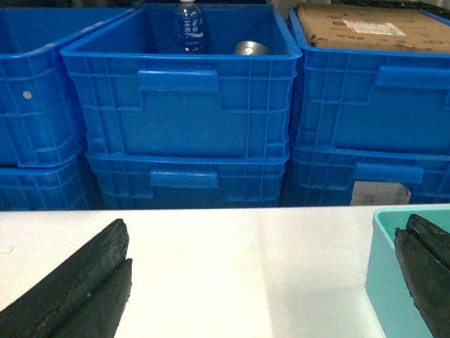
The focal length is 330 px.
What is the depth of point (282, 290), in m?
0.375
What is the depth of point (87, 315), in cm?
8.2
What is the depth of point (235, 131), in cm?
48.1
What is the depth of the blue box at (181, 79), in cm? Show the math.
Real size ≈ 29.1 cm
Edge pixels: (72, 77), (291, 83)
Apparent size = sqrt((291 - 72)^2 + (83 - 77)^2) = 219 px
Distance from the camera = focal length * real size / apparent size = 330 * 29.1 / 219 = 43.8 cm
